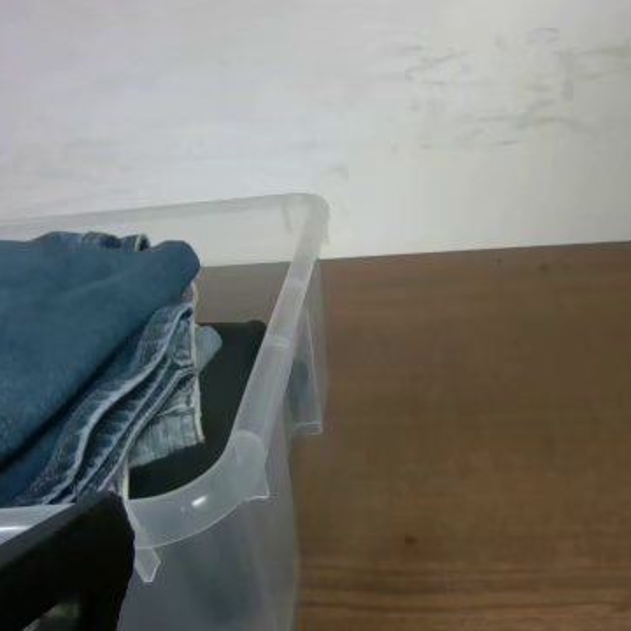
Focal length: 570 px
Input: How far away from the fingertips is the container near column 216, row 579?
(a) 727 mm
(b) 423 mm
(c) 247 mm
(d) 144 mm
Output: (d)
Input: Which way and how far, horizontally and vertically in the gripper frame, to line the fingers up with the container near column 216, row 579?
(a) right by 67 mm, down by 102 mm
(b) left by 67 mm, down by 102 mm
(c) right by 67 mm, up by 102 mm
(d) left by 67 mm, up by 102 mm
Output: (b)
